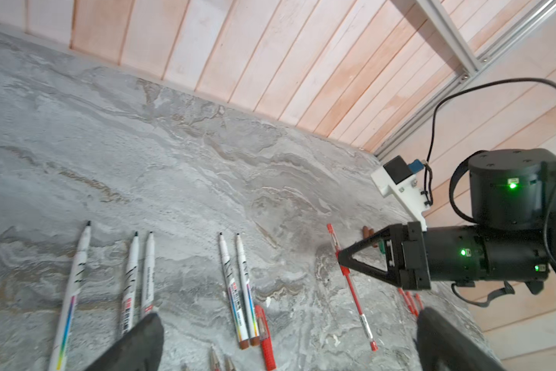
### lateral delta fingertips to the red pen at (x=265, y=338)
Left 2.8cm

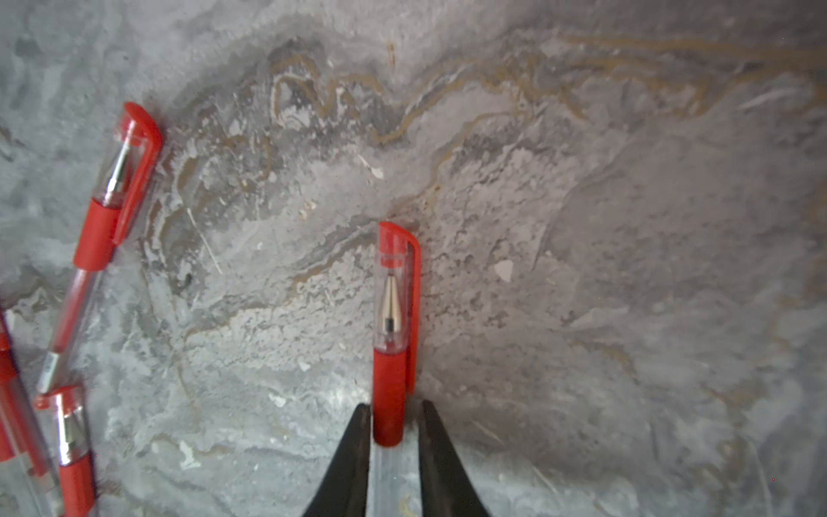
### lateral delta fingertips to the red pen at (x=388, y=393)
Left 0.3cm

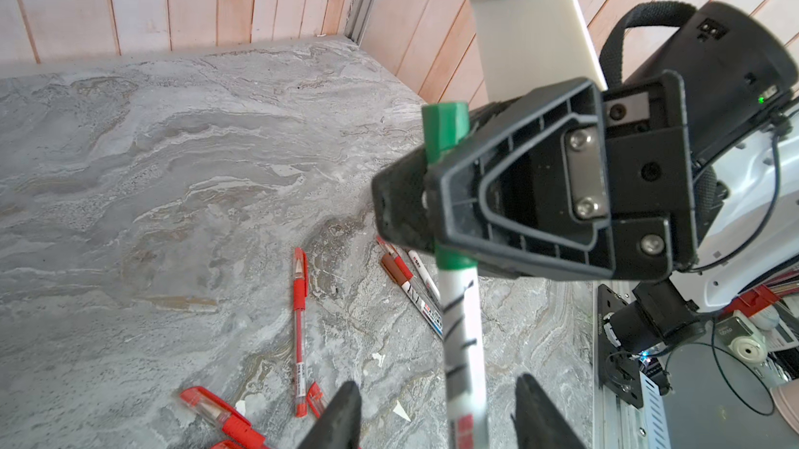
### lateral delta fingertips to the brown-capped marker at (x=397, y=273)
Left 4.8cm

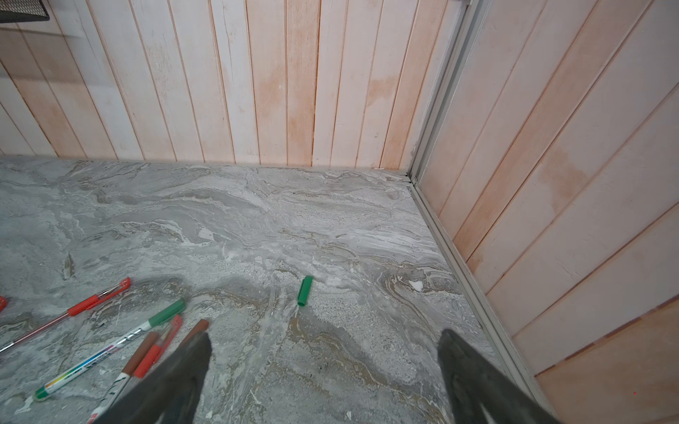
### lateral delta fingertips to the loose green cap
Left 3.2cm

